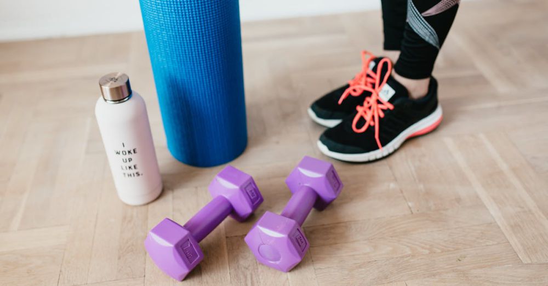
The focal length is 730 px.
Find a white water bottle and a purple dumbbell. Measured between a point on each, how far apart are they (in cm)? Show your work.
White water bottle: pixel (128, 140), depth ≈ 100.1 cm
Purple dumbbell: pixel (187, 236), depth ≈ 94.1 cm
Offset across the image ≈ 15.2 cm
Depth offset = 100.1 - 94.1 = 6.0 cm
Total distance = √(offset across the image² + depth offset²) = √(15.2² + 6.0²) = 16.3 cm
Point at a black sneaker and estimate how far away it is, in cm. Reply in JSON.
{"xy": [386, 125], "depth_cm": 114.7}
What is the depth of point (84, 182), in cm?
112.5
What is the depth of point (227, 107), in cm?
109.1
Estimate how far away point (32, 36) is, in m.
1.51
